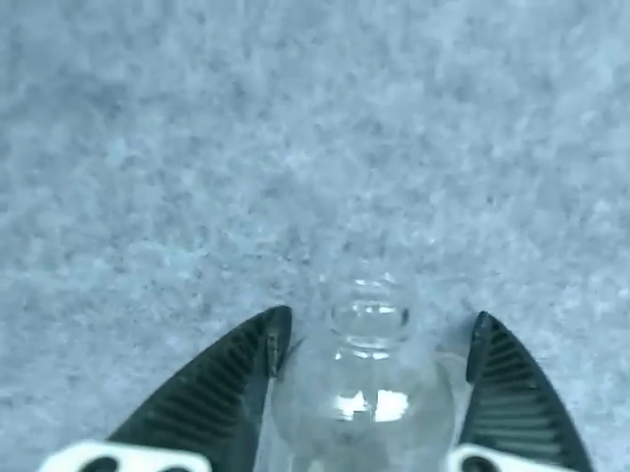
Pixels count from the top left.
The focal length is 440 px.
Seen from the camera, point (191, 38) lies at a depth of 10 cm.
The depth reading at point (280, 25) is 10 cm.
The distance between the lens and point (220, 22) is 10 cm.
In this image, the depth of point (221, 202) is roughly 11 cm.
